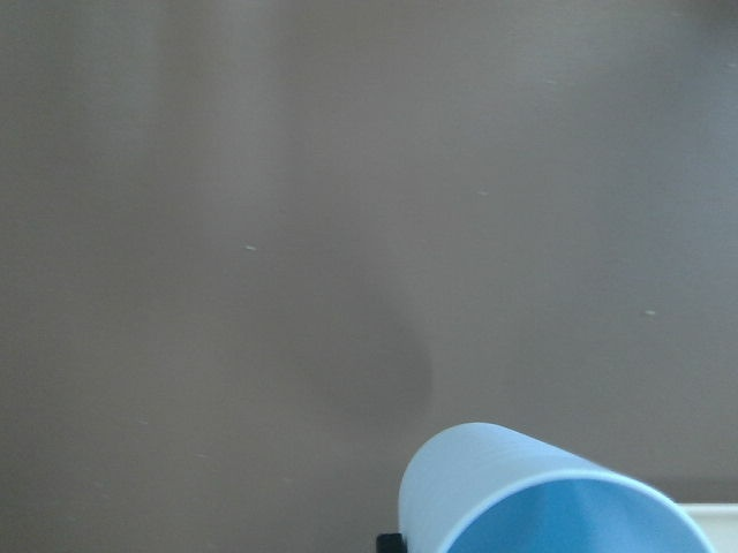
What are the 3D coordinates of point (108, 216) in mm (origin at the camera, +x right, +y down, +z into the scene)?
(-121, -30, 248)

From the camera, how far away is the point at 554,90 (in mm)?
278

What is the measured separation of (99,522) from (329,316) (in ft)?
0.452

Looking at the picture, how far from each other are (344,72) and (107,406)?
7.64 inches

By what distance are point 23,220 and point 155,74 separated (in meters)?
0.091

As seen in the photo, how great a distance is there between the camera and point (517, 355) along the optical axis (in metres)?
0.268

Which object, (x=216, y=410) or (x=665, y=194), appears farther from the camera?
(x=665, y=194)

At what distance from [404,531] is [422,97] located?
200 millimetres

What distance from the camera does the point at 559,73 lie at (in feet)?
0.913

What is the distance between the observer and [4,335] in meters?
0.240

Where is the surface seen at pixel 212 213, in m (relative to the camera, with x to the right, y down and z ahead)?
(-0.074, -0.031, 0.254)

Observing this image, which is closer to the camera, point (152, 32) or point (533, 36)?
point (152, 32)

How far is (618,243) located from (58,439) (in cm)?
28.7

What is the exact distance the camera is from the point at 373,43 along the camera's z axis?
26.8 centimetres

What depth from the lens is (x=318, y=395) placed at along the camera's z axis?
25.5cm

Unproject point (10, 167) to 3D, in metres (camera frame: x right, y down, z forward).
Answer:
(-0.164, -0.051, 0.245)

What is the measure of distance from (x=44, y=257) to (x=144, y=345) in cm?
6.0

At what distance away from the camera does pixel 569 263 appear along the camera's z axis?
10.80 inches

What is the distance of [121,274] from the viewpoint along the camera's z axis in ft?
0.812

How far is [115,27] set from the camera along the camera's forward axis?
0.834ft

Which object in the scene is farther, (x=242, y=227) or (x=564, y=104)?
(x=564, y=104)
